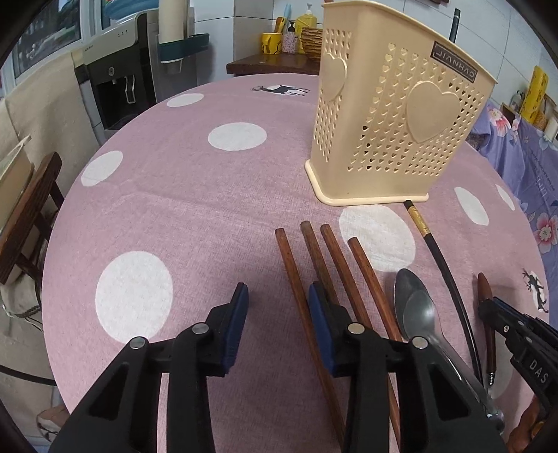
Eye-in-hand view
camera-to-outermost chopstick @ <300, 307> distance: 4.8 in.
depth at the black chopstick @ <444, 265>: 5.7 in.
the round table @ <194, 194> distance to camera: 6.9 in.
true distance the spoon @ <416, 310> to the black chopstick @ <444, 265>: 2.7 in.
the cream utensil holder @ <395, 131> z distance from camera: 4.8 in.
